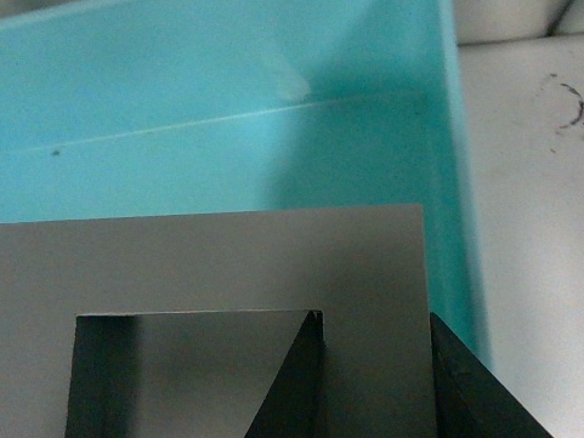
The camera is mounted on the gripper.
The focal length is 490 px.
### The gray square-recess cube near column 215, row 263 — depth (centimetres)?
The depth is 9.2 cm.

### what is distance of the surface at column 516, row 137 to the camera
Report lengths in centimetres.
It's roughly 23.4 cm from the lens.

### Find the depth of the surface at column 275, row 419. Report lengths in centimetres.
Estimated at 7.1 cm.

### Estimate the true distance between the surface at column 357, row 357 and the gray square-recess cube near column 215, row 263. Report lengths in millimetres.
Looks like 31 mm.

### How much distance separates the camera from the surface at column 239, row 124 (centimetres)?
About 27.5 cm.

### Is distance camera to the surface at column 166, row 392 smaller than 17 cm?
yes

